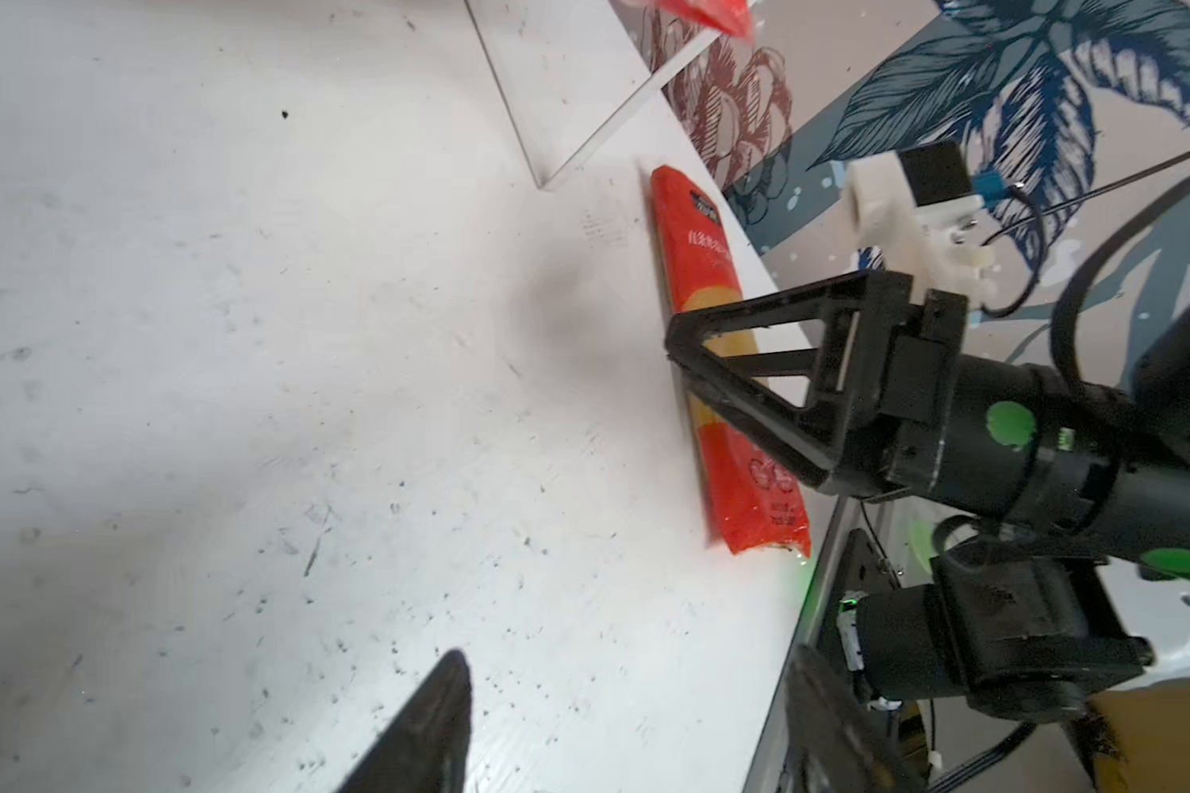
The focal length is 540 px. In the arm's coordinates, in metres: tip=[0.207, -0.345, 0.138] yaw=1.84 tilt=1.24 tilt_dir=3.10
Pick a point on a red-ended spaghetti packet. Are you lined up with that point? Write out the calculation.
Red-ended spaghetti packet: at (758, 515)
Going straight down, the gripper lands at: (348, 732)
Offset right in the picture ≈ 0.196 m
Offset up in the picture ≈ 0.111 m
Picture right, in the arm's axes = (cos(yaw), sin(yaw)) = (cos(1.84), sin(1.84)) = (-0.266, 0.964)
Picture up, in the arm's axes = (-sin(yaw), cos(yaw)) = (-0.964, -0.266)
Move = offset right × picture right + offset up × picture up = 0.196 × (-0.266, 0.964) + 0.111 × (-0.964, -0.266) = (-0.159, 0.159) m
New position = tip + move = (0.207, -0.345) + (-0.159, 0.159) = (0.048, -0.186) m
Distance to move = √((-0.159)² + 0.159²) = 0.225 m
Lined up (within 0.02 m)? 0.225 ≥ 0.02, so no
